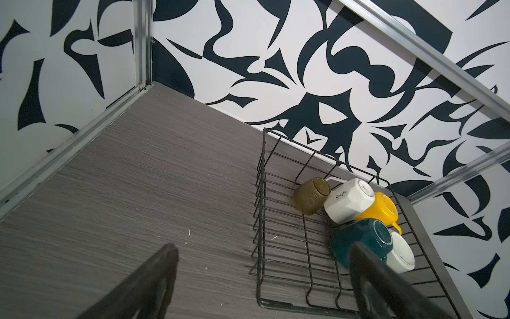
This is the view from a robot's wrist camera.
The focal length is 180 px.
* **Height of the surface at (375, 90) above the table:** 10.6 inches
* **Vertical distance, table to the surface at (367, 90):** 10.2 inches
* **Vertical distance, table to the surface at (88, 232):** 0.0 inches
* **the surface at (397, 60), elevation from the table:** 14.0 inches
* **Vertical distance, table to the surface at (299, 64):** 8.9 inches
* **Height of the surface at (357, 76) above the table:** 10.8 inches
